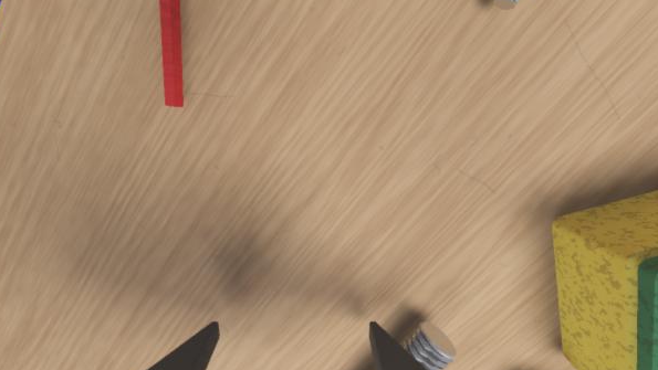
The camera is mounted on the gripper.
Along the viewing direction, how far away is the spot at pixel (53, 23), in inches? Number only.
3.3
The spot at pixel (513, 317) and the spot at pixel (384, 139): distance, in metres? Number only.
0.096
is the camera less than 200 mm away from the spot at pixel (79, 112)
yes
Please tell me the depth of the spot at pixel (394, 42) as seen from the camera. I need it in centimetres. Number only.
8.8
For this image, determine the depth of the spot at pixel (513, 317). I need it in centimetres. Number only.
11.6
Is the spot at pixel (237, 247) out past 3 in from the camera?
yes
